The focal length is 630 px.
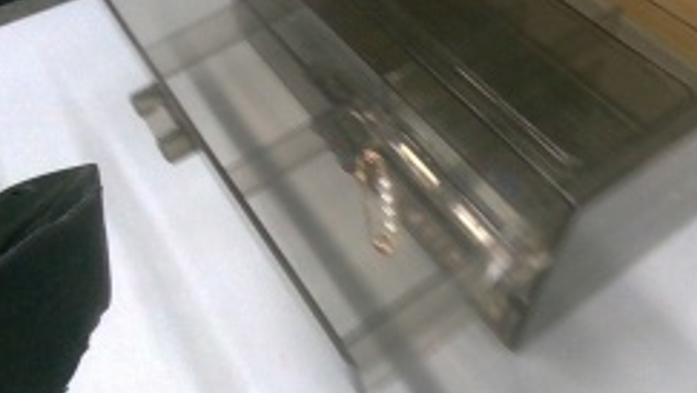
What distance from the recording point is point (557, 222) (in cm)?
17.0

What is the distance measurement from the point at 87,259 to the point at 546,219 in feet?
0.412

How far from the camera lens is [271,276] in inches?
10.74

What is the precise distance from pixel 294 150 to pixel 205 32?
0.353 feet

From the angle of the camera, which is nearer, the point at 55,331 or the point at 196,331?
the point at 55,331

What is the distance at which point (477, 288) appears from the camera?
182 mm

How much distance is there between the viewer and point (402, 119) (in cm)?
22.1

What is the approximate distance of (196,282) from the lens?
273 millimetres

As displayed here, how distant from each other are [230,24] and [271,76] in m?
0.052

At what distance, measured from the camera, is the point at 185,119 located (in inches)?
7.97

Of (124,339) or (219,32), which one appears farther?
(219,32)

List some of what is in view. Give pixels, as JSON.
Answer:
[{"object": "box", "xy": [543, 53]}]

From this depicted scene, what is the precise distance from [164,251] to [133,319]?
3.3 cm

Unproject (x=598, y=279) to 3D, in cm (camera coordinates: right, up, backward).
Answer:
(9.6, -3.2, -24.4)

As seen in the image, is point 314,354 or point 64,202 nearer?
point 64,202

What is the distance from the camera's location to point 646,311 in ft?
0.839

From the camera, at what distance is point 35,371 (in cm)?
7.1

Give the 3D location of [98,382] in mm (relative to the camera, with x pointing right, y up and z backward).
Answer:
(-98, -73, -250)
